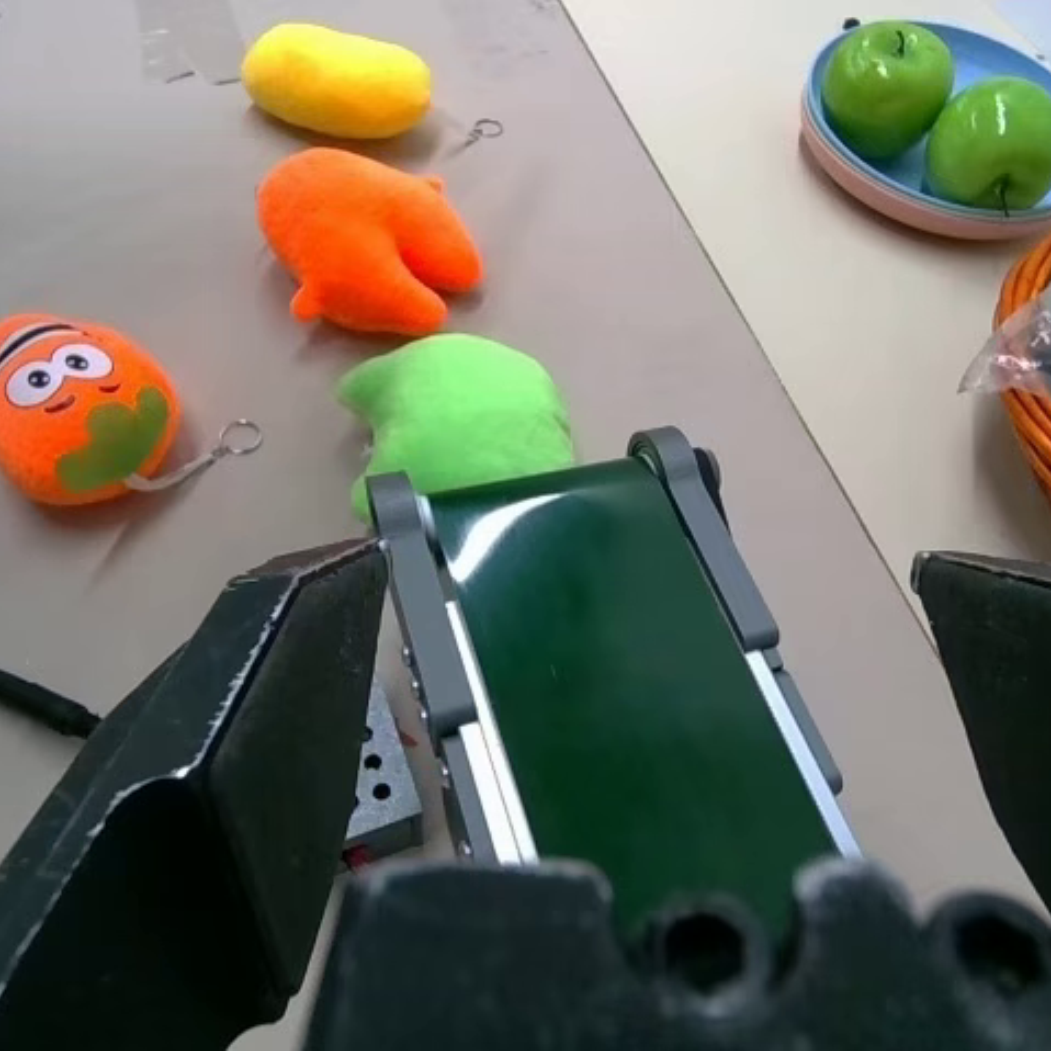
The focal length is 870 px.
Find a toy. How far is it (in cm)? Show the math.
Pixel: (336, 80)
Opposite edges: (242, 59), (429, 107)
Size in the image = √((429 - 242)² + (107 - 59)²) = 193 px
Physical size ≈ 10.1 cm
Depth = focal length · physical size / size in the image = 870 · 10.1 / 193 = 45.5 cm
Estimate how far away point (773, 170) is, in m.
0.530
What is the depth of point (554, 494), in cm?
29.4
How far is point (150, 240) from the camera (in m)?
0.413
